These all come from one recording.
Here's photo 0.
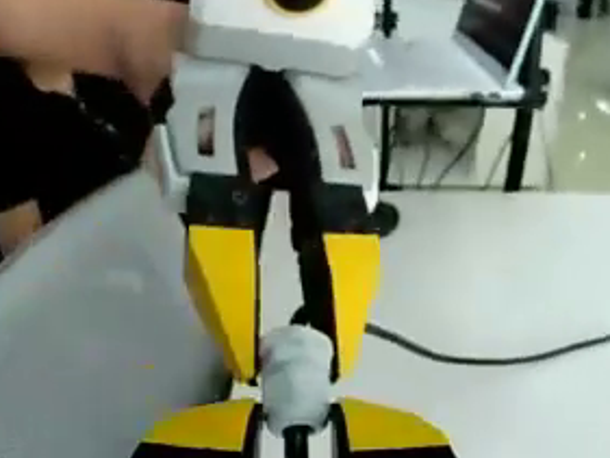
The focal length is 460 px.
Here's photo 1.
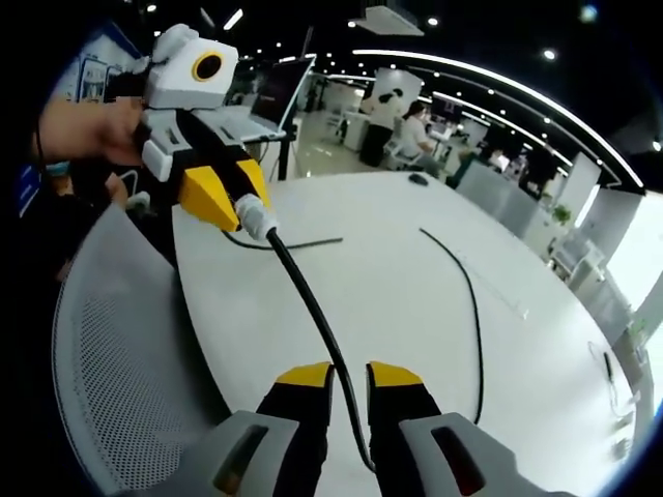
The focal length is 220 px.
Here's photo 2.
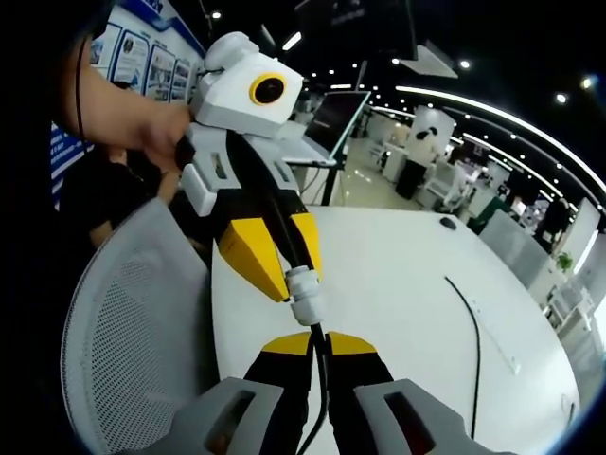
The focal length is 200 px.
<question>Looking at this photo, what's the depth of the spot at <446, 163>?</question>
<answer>Around 225.8 cm.</answer>
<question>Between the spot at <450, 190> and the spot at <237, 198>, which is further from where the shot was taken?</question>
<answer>I'd go with the spot at <450, 190>.</answer>
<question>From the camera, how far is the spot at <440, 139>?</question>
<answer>412.6 cm, roughly.</answer>
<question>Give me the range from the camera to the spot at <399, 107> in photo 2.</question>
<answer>Depth: 466.0 cm.</answer>
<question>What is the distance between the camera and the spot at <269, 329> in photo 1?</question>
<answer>27.7 cm, roughly.</answer>
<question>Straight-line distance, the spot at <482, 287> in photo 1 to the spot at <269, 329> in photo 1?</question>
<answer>Estimated: 47.7 cm.</answer>
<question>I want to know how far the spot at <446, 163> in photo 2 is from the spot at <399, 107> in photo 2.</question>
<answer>Estimated: 373.7 cm.</answer>
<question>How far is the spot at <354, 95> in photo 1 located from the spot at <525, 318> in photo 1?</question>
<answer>About 578.4 cm apart.</answer>
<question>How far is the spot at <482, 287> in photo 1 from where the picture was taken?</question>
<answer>Roughly 45.4 cm.</answer>
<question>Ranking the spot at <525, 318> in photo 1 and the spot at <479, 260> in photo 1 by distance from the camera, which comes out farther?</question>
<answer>Looks like the spot at <479, 260> in photo 1.</answer>
